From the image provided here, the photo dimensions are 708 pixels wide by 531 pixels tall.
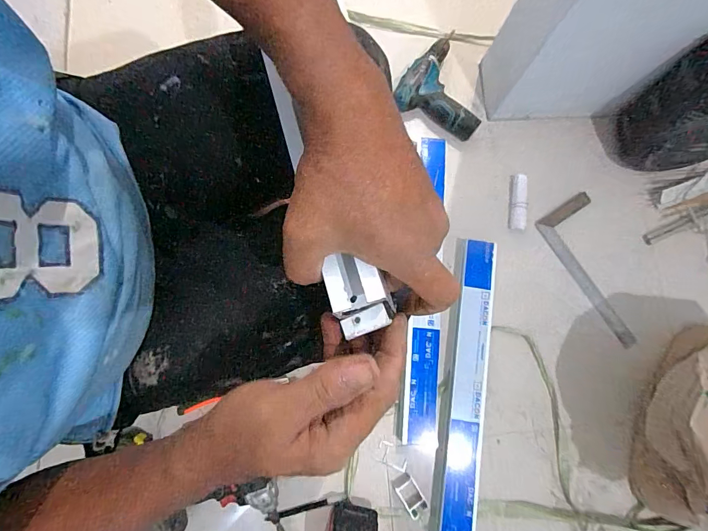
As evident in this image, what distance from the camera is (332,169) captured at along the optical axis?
21.7 cm

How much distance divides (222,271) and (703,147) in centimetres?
89.6

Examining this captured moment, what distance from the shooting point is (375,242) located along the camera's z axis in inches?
8.96

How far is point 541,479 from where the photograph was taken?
704 millimetres

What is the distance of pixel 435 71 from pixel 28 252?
2.627 feet

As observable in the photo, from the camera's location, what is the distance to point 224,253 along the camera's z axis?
1.268 feet

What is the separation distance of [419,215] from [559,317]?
655 millimetres

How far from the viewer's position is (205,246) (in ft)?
1.27

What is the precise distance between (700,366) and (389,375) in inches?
21.43

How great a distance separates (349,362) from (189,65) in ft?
1.12

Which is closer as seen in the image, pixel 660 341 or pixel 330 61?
pixel 330 61

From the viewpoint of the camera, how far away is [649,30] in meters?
0.63

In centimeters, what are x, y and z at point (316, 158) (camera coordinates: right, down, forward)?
(-2.1, -6.0, 21.8)

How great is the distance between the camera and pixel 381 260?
234 millimetres

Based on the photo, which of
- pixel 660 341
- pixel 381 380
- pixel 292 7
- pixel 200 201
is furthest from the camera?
pixel 660 341

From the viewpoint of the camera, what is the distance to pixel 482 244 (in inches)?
30.22

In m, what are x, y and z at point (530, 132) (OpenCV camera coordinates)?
(0.380, -0.286, 0.853)

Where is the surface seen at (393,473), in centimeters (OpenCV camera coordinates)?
(6.9, 36.7, 68.7)

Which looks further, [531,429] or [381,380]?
[531,429]

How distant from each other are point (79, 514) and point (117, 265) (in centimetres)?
16.5

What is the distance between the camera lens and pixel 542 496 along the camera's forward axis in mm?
697

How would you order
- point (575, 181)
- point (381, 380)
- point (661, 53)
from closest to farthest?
point (381, 380), point (661, 53), point (575, 181)

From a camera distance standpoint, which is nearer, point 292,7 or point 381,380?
point 292,7
